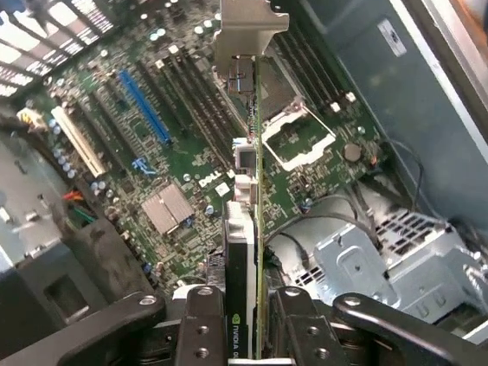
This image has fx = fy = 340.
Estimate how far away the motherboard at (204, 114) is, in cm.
37.7
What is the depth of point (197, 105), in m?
0.377
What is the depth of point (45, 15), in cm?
27.7
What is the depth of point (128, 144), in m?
0.375
